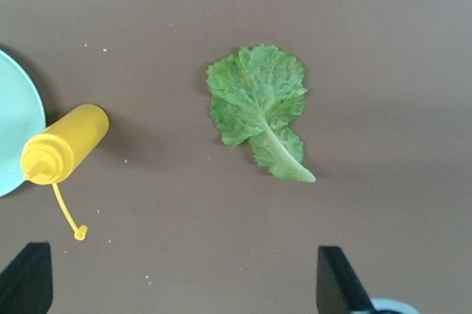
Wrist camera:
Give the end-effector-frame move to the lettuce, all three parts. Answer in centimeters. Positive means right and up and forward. [5.9, 2.0, 35.7]
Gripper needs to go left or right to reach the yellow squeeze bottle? left
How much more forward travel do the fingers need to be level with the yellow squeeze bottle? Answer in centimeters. 22.8
